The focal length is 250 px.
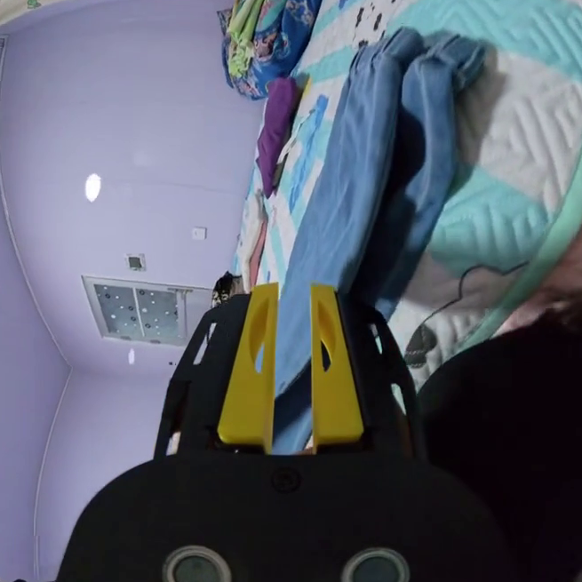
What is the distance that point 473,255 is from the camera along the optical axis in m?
0.144

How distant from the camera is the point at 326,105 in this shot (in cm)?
41.7

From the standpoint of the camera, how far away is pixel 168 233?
2069 millimetres

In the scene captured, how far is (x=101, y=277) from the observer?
2.214 metres

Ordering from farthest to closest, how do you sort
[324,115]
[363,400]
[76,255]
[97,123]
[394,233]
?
1. [76,255]
2. [97,123]
3. [324,115]
4. [394,233]
5. [363,400]

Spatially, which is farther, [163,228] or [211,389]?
[163,228]

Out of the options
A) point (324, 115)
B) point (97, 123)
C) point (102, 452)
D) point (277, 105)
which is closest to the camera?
point (324, 115)

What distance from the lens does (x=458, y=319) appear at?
16.5cm

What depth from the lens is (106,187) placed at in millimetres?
1683

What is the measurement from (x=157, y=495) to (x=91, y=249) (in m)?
2.776

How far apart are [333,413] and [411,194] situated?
16.0 centimetres

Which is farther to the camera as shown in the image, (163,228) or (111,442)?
(111,442)

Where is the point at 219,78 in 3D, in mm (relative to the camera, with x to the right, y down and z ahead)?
(-517, -1529, 1390)

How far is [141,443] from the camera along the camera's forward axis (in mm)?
2745

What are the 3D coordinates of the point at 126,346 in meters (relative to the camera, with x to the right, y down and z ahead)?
(-2.218, 0.747, 2.934)

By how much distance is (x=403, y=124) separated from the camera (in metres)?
0.147

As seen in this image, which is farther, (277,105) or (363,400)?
(277,105)

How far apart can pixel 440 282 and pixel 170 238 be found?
2.331 meters

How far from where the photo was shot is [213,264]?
7.752ft

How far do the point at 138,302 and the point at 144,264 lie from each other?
56.1 centimetres

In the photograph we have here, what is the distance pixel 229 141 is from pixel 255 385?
2.041 m

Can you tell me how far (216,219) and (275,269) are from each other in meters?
1.591

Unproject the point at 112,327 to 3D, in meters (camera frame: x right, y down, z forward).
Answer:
(-2.254, 0.464, 2.695)
